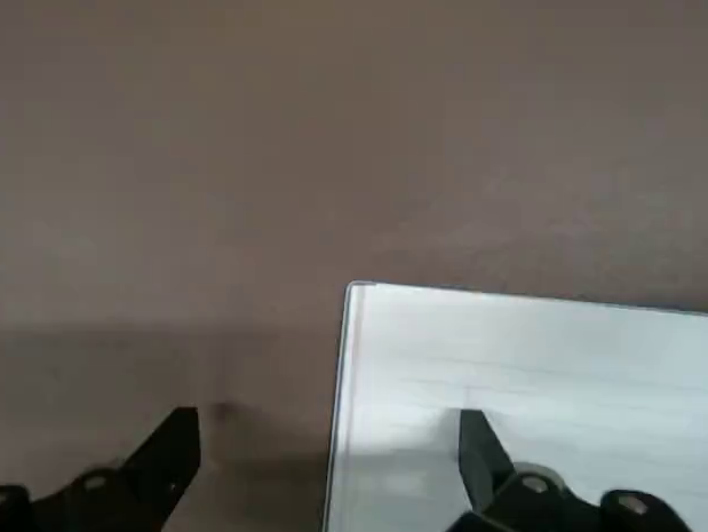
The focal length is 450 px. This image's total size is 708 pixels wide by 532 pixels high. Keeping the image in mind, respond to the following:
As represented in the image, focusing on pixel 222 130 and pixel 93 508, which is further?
pixel 222 130

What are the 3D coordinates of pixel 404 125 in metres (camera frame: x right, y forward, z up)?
(0.019, 0.166, 0.053)

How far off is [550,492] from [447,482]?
62 millimetres

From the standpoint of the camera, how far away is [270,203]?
0.540 feet

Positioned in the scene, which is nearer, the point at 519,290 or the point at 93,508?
the point at 93,508

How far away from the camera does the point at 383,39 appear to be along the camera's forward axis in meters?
0.17

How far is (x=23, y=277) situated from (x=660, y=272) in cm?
23.5

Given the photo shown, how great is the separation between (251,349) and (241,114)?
0.09 metres

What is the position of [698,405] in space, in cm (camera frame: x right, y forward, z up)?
(11.3, 14.4, -4.6)

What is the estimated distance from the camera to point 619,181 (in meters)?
0.16

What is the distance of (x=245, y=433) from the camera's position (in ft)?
0.52

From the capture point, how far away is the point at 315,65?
168 millimetres

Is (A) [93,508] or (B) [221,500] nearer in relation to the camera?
(A) [93,508]

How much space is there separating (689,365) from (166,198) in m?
0.19

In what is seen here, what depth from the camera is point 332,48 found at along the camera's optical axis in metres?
0.17

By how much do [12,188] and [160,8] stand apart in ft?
0.29

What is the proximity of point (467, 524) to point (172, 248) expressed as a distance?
13.4cm

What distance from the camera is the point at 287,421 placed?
0.522 ft

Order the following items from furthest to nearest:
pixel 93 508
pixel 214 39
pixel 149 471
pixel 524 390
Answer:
pixel 214 39 > pixel 524 390 > pixel 149 471 > pixel 93 508

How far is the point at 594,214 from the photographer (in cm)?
16.3

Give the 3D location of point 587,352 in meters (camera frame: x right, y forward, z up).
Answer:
(0.078, 0.147, -0.029)

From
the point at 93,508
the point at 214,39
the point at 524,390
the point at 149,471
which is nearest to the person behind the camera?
the point at 93,508

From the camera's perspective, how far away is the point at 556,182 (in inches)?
6.47
